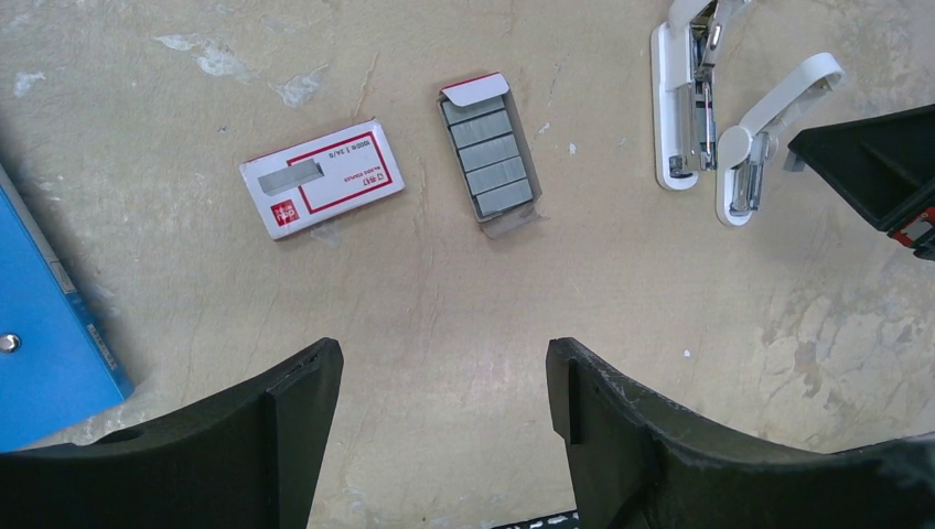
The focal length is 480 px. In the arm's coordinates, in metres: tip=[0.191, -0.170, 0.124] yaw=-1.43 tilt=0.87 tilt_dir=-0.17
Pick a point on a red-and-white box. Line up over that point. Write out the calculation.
Red-and-white box: at (322, 179)
Where the gripper would land: (385, 311)
Gap right in the picture ≈ -0.033 m
Gap up in the picture ≈ 0.065 m
Picture right, in the arm's axes = (cos(yaw), sin(yaw)) = (cos(-1.43), sin(-1.43)) = (0.140, -0.990)
Picture up, in the arm's axes = (-sin(yaw), cos(yaw)) = (0.990, 0.140)
Move = gap right * picture right + gap up * picture up = -0.033 * (0.140, -0.990) + 0.065 * (0.990, 0.140) = (0.060, 0.042) m
New position = tip + move = (0.191, -0.170) + (0.060, 0.042) = (0.251, -0.128) m
Distance to move = sqrt(0.060^2 + 0.042^2) = 0.073 m
Lined up before the move (within 0.02 m)? 0.073 >= 0.02, so no
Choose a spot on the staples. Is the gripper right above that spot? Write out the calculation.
Staples: at (489, 155)
Where the gripper would land: (385, 311)
Gap right in the picture ≈ 0.054 m
Gap up in the picture ≈ 0.085 m
Picture right, in the arm's axes = (cos(yaw), sin(yaw)) = (cos(-1.43), sin(-1.43)) = (0.140, -0.990)
Picture up, in the arm's axes = (-sin(yaw), cos(yaw)) = (0.990, 0.140)
Move = gap right * picture right + gap up * picture up = 0.054 * (0.140, -0.990) + 0.085 * (0.990, 0.140) = (0.092, -0.042) m
New position = tip + move = (0.191, -0.170) + (0.092, -0.042) = (0.283, -0.212) m
Distance to move = sqrt(0.092^2 + (-0.042)^2) = 0.101 m
Lined up (within 0.02 m)? 0.101 >= 0.02, so no
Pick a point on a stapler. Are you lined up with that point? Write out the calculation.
Stapler: at (686, 105)
Where the gripper would land: (385, 311)
Gap right in the picture ≈ 0.177 m
Gap up in the picture ≈ 0.123 m
Picture right, in the arm's axes = (cos(yaw), sin(yaw)) = (cos(-1.43), sin(-1.43)) = (0.140, -0.990)
Picture up, in the arm's axes = (-sin(yaw), cos(yaw)) = (0.990, 0.140)
Move = gap right * picture right + gap up * picture up = 0.177 * (0.140, -0.990) + 0.123 * (0.990, 0.140) = (0.147, -0.158) m
New position = tip + move = (0.191, -0.170) + (0.147, -0.158) = (0.338, -0.328) m
Distance to move = sqrt(0.147^2 + (-0.158)^2) = 0.216 m
Lined up (within 0.02 m)? 0.216 >= 0.02, so no
